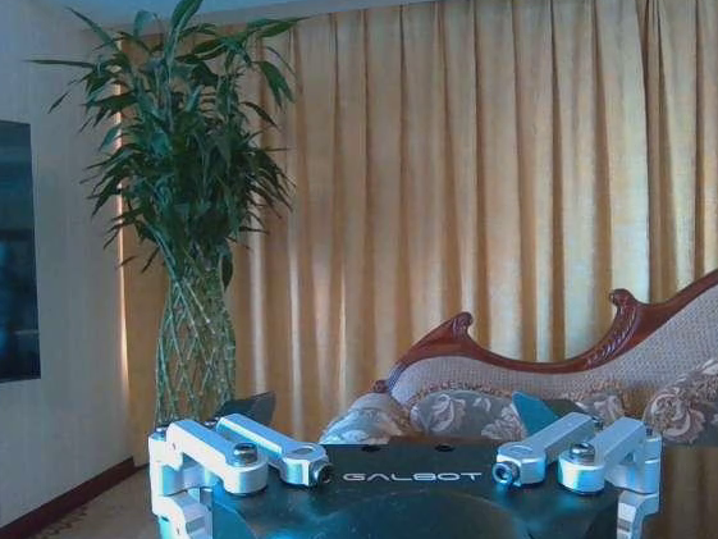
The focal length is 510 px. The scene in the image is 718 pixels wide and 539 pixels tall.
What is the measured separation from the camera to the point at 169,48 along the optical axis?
1.831 m

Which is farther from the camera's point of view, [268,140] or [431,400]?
[268,140]

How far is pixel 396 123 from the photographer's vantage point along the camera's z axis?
8.105ft

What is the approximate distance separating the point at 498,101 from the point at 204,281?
1559mm

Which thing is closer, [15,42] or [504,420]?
[504,420]

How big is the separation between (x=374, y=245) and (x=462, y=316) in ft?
2.455

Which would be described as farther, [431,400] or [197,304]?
[197,304]

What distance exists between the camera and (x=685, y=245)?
2216 mm

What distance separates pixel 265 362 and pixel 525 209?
1.486 metres

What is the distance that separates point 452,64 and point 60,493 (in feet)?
8.826

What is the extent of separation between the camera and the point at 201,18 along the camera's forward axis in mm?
2446

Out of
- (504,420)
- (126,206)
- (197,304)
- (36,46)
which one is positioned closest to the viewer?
(504,420)

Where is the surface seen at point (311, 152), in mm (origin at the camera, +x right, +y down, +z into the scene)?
(-236, -584, 2556)

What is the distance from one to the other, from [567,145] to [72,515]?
2816 mm

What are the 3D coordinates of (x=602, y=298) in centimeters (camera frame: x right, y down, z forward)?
(110.6, 13.4, 225.4)

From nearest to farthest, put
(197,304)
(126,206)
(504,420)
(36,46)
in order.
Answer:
(504,420) → (197,304) → (36,46) → (126,206)

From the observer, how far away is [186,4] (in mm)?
1770

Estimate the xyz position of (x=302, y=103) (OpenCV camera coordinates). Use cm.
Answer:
(-28.2, -83.6, 256.4)

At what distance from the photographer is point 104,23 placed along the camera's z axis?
96.88 inches

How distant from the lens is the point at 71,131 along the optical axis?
243.0cm

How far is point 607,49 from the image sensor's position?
2.268 m

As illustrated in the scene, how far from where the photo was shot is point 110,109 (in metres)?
1.993

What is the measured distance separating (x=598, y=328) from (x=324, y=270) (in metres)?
1.319
